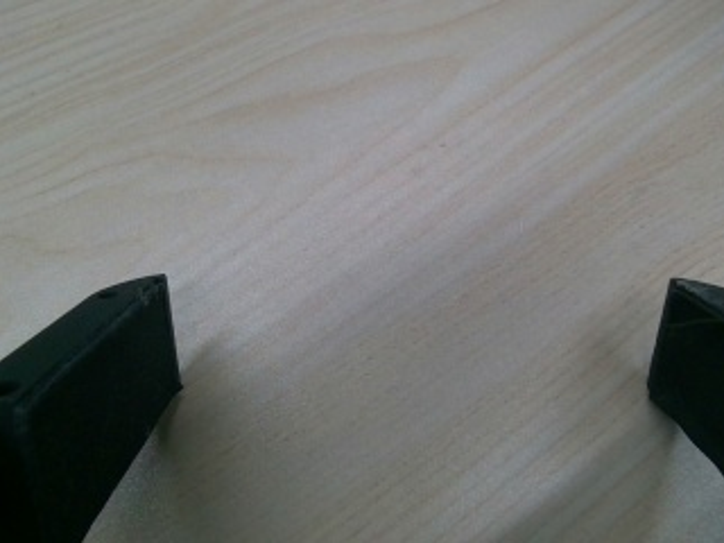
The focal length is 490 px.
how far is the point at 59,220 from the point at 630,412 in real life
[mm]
~131 mm

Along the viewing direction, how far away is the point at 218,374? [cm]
~9.9 cm

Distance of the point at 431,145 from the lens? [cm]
~12.2 cm

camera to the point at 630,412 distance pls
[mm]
~94 mm

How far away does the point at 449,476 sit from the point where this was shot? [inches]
~3.5 in

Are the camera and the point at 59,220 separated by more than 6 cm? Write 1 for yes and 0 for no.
1

